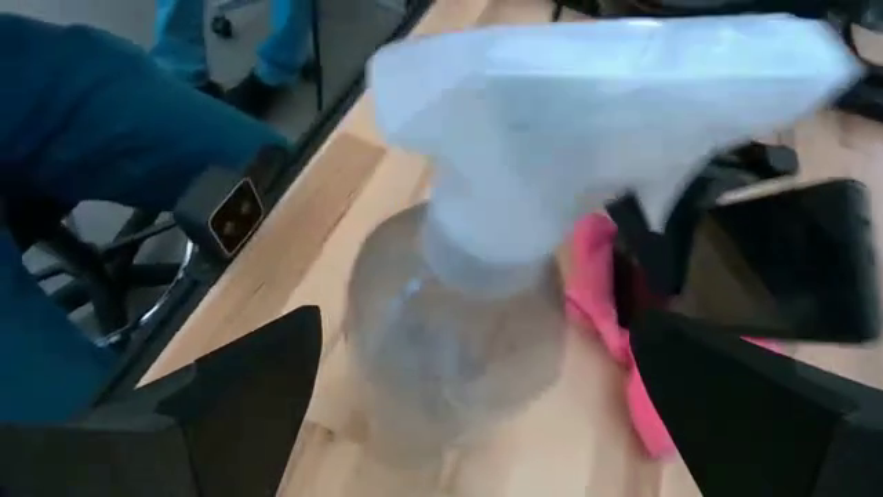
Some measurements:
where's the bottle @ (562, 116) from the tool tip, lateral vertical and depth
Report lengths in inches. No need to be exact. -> 1in to the right / 2in up / 0in forward
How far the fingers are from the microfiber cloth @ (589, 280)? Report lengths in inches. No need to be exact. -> 10in
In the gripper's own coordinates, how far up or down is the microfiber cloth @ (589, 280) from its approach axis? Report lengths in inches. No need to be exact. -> 3in down
